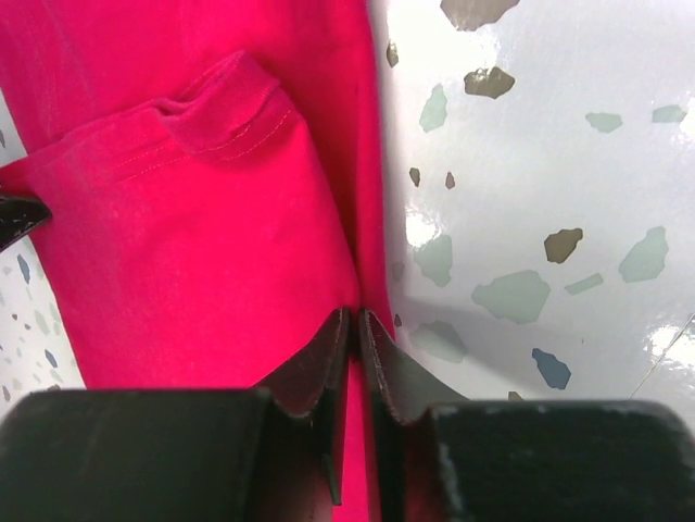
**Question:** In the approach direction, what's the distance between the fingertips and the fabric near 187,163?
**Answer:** Roughly 0.060 m

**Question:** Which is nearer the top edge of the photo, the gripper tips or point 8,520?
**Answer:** The gripper tips

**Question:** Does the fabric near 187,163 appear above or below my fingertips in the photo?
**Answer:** Above

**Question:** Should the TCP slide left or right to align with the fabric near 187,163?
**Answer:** Left

